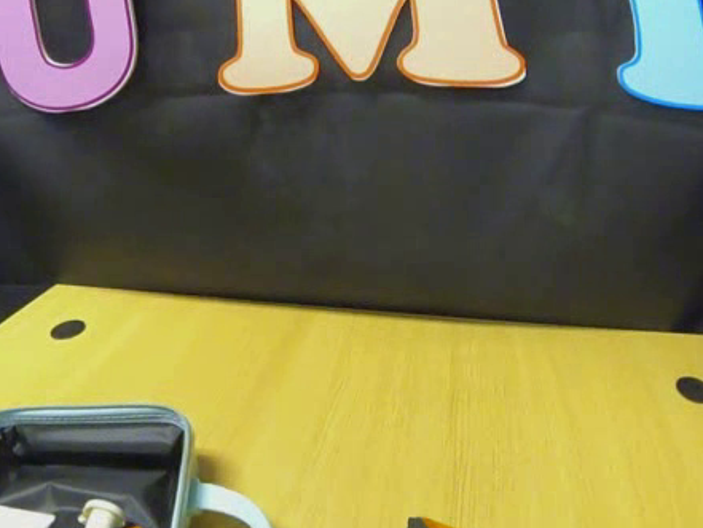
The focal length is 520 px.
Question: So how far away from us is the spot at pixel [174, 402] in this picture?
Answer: roughly 556 millimeters

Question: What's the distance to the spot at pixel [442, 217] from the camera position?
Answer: roughly 672 millimeters

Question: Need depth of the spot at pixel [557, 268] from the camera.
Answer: roughly 677 millimeters

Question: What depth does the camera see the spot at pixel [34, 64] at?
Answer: roughly 612 millimeters

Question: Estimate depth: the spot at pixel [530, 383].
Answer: roughly 584 millimeters

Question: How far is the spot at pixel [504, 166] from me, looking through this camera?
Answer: roughly 630 millimeters

